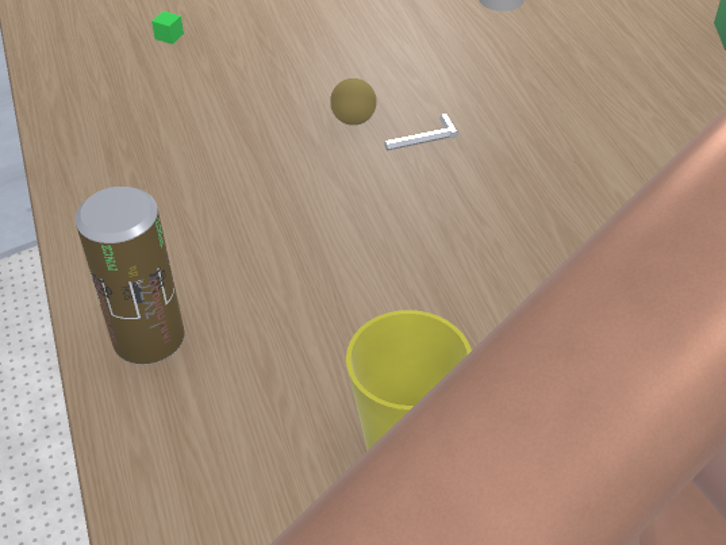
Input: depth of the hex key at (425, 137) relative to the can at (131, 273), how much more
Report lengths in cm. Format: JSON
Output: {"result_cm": 24.1}
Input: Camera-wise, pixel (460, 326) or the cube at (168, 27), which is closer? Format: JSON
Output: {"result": "pixel (460, 326)"}
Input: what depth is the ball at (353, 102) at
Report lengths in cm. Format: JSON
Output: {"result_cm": 89.4}
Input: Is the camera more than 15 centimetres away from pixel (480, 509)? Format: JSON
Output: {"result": true}
